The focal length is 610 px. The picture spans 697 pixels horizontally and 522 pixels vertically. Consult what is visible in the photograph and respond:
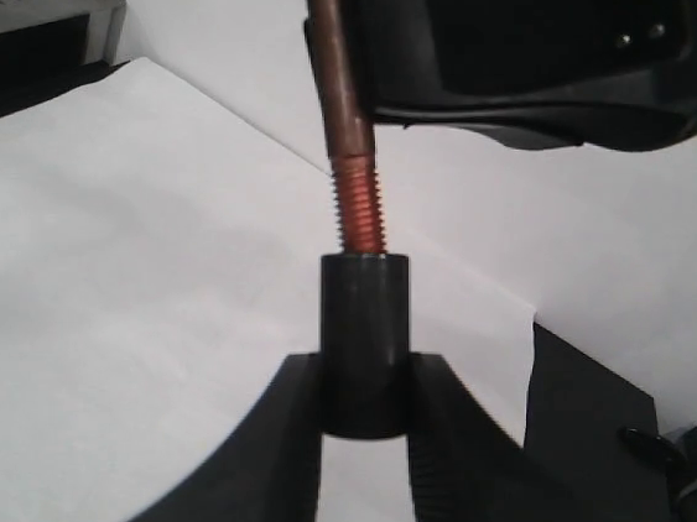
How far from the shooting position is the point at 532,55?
0.394 ft

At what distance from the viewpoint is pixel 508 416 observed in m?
0.601

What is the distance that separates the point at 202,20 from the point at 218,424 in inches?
18.18

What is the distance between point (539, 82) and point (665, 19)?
0.080 feet

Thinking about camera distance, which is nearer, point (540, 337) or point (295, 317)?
point (295, 317)

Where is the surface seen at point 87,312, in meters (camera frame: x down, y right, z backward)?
(0.038, -0.196, -0.468)

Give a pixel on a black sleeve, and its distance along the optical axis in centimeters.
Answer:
(365, 318), 11.4 centimeters

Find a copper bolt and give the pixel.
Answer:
[337,89]

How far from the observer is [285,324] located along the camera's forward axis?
21.72 inches

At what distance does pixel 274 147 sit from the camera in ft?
2.404

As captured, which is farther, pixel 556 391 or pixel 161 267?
pixel 556 391

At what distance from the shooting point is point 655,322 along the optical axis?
68.3cm

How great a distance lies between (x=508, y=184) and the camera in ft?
2.177

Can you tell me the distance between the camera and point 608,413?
0.678 m

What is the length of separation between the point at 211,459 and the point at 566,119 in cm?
10.2

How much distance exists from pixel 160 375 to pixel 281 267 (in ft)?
0.577

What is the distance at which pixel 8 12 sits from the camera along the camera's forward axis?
0.583 m

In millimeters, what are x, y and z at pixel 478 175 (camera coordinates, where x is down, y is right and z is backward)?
(-96, 145, -675)

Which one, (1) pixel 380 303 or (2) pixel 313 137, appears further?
(2) pixel 313 137
